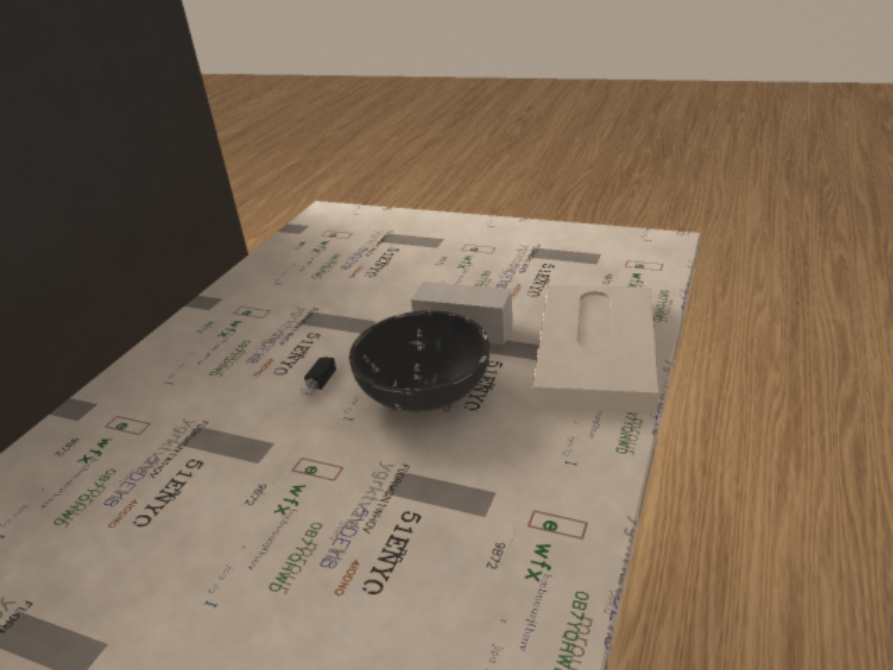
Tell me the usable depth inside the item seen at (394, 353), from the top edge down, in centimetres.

4.8 cm

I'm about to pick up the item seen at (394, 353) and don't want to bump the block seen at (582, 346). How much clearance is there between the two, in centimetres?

4.3 cm

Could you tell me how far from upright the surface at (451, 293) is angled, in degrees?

90 degrees

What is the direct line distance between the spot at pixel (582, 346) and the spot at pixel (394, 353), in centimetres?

18.4 cm

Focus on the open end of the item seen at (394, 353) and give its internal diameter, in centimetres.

12.2 cm

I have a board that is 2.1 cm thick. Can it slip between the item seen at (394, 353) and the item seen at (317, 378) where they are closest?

Yes

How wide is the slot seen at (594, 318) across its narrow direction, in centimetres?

3.1 cm

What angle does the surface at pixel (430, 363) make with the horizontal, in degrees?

30 degrees

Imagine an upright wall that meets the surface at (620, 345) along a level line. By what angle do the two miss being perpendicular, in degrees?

0 degrees

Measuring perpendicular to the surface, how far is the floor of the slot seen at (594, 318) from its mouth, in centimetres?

0.5 cm

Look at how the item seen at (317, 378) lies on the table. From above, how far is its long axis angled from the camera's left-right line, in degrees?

71 degrees

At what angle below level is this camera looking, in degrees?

33 degrees

